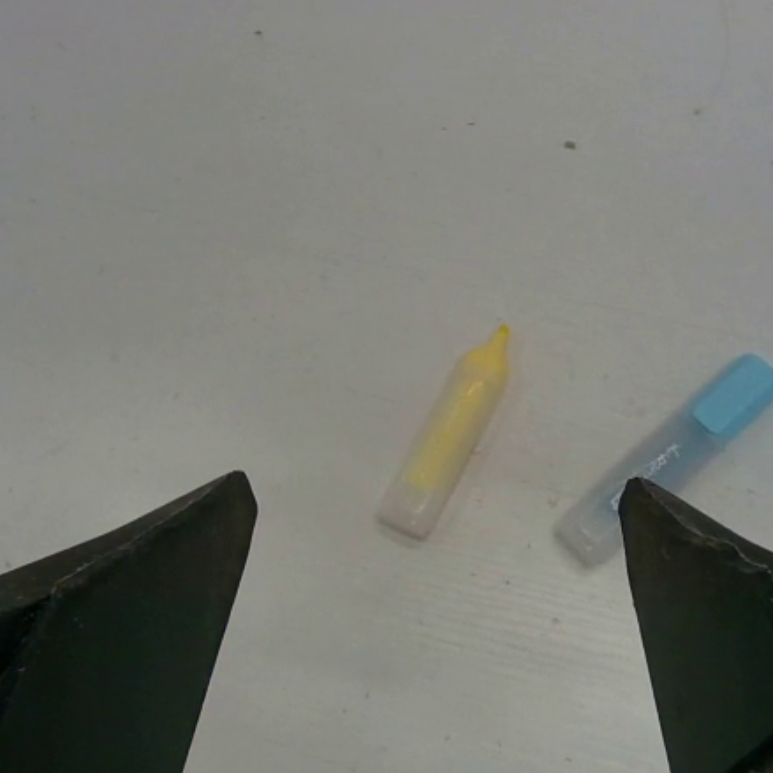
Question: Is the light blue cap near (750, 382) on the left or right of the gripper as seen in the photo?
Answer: right

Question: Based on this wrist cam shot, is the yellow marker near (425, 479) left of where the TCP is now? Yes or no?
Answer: yes

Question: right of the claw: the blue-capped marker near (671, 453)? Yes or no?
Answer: yes

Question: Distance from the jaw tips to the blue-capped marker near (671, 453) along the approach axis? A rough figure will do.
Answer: Something like 9 cm.

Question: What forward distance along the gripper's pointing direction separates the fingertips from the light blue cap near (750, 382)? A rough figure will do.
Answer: Looks like 12 cm.

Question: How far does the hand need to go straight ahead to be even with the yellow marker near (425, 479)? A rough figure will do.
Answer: 8 cm along the approach axis.

